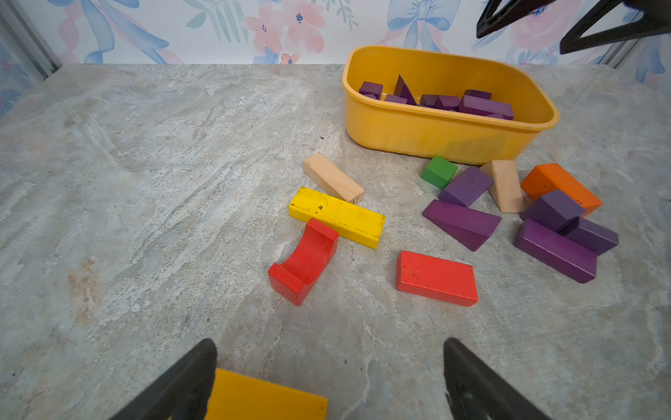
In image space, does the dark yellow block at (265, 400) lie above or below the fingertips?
below

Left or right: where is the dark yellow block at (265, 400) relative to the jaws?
left

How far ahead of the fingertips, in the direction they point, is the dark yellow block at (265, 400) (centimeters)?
~1.6 cm

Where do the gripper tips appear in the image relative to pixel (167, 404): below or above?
above

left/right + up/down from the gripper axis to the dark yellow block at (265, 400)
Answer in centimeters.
left: 3.9 cm, down: 6.8 cm

